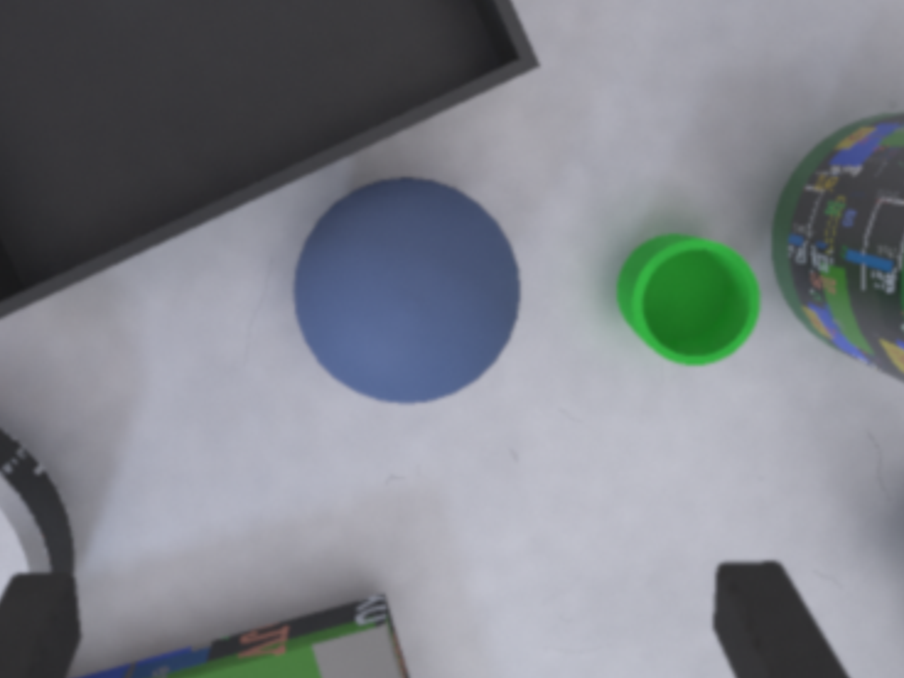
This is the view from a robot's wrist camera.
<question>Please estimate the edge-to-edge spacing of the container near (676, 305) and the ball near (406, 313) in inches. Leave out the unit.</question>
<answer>1.1</answer>
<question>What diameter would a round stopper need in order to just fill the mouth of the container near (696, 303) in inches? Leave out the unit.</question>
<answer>1.1</answer>
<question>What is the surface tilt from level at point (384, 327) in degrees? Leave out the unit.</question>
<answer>16</answer>
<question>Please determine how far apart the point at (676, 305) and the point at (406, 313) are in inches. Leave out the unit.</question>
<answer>3.6</answer>
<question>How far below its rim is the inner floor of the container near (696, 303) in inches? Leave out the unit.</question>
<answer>0.8</answer>
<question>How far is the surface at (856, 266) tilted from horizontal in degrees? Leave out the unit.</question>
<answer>90</answer>
